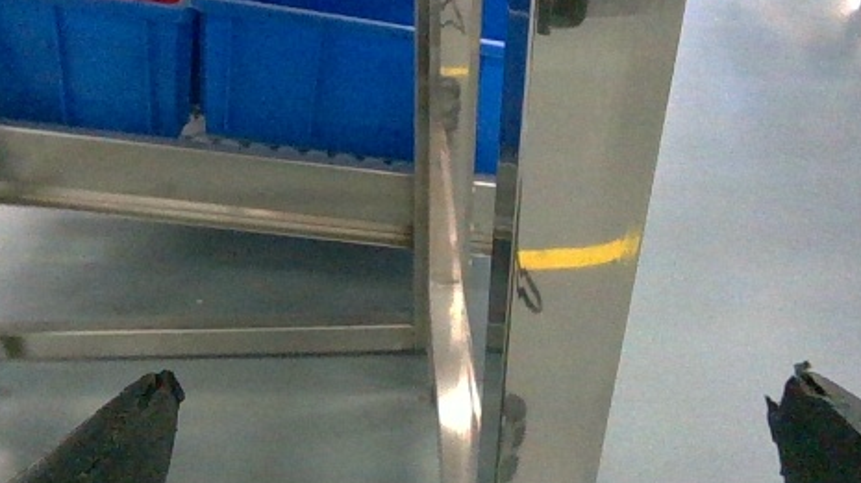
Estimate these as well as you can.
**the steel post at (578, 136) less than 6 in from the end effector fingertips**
Yep

